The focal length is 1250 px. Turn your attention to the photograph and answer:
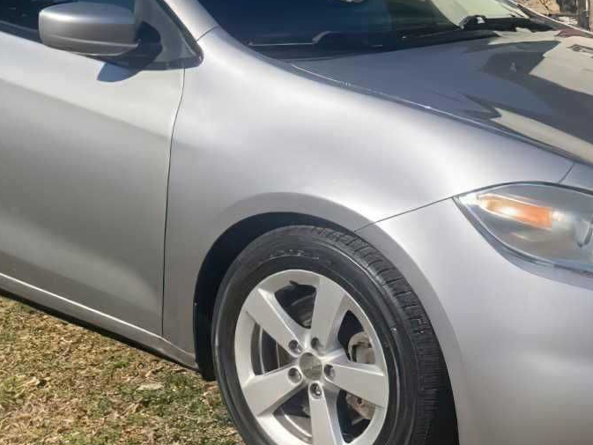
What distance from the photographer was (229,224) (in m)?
3.28

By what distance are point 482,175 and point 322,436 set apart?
0.80 meters

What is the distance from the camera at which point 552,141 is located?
306cm

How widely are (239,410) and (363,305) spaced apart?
58 centimetres

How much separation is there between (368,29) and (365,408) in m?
1.19

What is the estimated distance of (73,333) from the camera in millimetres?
4381

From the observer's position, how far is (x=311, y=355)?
3198 millimetres

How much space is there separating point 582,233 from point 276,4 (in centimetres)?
129

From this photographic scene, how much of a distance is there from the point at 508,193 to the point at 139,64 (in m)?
1.17

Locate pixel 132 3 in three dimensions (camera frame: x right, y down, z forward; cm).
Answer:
(-48, -64, 364)

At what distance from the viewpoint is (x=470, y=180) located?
2948 mm

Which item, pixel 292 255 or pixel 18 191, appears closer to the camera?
pixel 292 255

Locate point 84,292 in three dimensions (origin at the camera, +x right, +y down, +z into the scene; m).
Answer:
(-0.63, 0.20, 3.74)

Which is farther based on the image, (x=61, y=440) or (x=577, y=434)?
(x=61, y=440)

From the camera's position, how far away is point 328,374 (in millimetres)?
3177

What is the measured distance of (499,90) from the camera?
337cm

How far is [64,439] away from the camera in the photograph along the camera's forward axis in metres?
3.63

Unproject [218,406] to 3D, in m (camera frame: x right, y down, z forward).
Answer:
(-0.23, 0.55, 3.83)

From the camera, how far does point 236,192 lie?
326 cm

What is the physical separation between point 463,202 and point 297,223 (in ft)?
1.55
